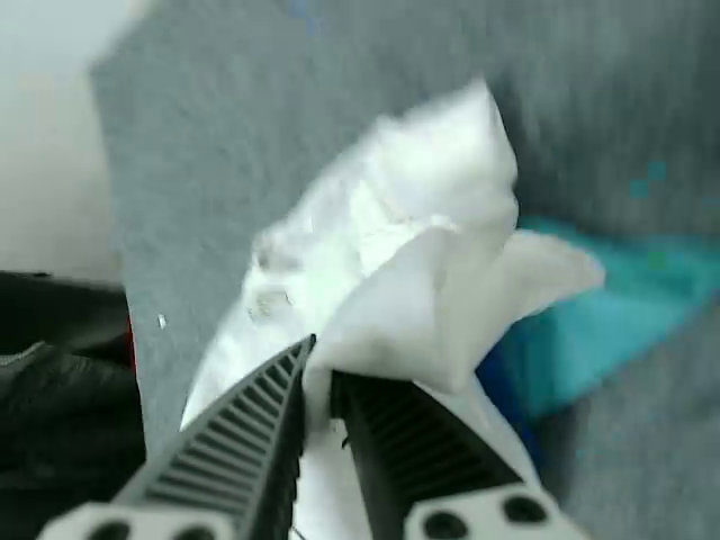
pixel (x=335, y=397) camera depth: 0.122 m.
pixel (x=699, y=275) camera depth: 0.215 m.
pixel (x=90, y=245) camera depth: 0.877 m.
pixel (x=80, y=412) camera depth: 0.641 m.
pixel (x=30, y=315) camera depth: 0.939 m.
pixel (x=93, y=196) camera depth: 0.733 m.
